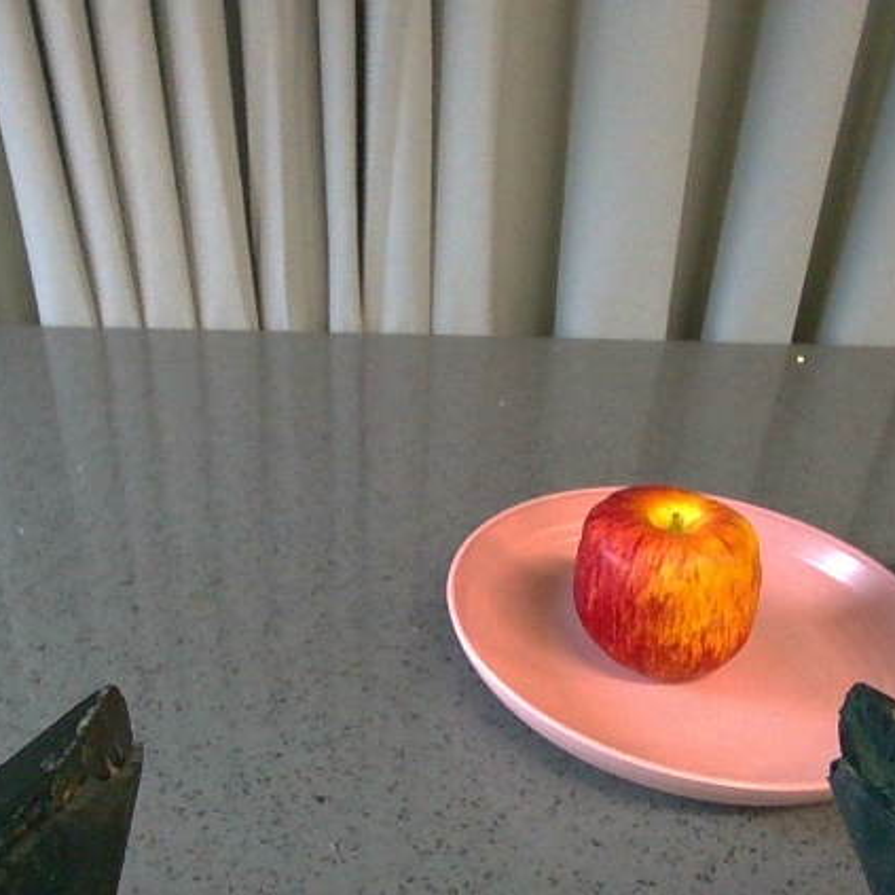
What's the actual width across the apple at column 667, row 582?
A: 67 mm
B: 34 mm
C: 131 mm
A
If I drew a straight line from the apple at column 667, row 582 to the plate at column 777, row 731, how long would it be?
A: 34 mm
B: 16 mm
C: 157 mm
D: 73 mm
D
